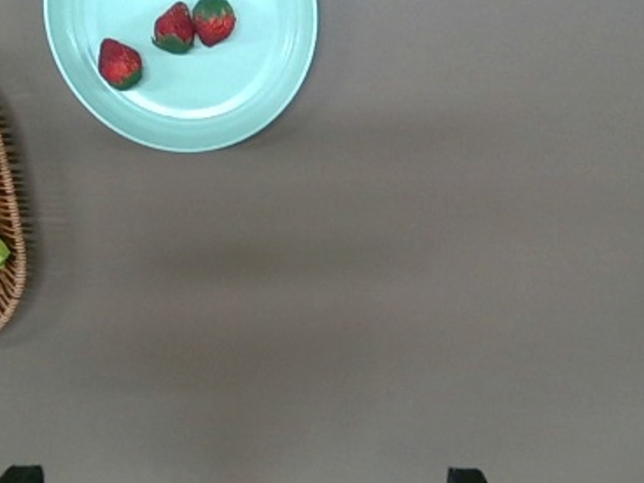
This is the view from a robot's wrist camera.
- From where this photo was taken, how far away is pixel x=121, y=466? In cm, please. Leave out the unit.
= 65.3
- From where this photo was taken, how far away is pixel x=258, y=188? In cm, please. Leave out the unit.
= 56.1
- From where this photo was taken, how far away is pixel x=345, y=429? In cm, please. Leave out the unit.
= 65.0
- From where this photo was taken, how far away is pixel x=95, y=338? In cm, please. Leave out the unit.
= 60.2
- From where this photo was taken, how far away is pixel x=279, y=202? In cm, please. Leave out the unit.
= 56.7
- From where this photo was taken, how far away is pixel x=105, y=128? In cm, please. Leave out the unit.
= 53.6
